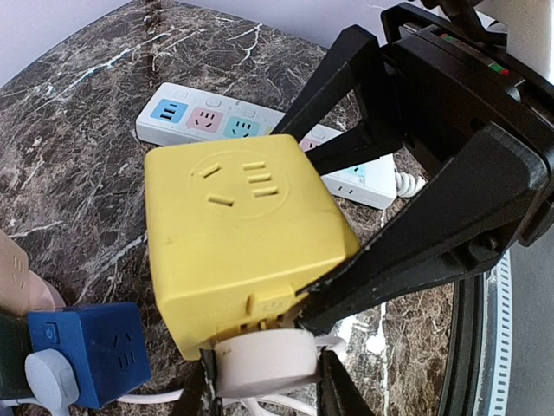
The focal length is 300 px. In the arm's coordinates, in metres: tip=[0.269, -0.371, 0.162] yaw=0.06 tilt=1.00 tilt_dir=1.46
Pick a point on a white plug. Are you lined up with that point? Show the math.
White plug: pixel (260, 363)
Where the gripper would land if lowered vertically: (276, 367)
Gap right in the image ≈ -0.009 m
Gap up in the image ≈ 0.001 m
Image right, in the arm's axes = (cos(yaw), sin(yaw)) = (cos(0.06), sin(0.06)) = (0.998, 0.060)
Image up, in the arm's axes = (-sin(yaw), cos(yaw)) = (-0.060, 0.998)
Move = gap right × image right + gap up × image up = -0.009 × (0.998, 0.060) + 0.001 × (-0.060, 0.998) = (-0.009, 0.000) m
New position = tip + move = (0.269, -0.371) + (-0.009, 0.000) = (0.260, -0.371) m
Length of the move = √((-0.009)² + 0.000²) = 0.009 m
Lined up (within 0.02 m)? 0.009 < 0.02, so yes
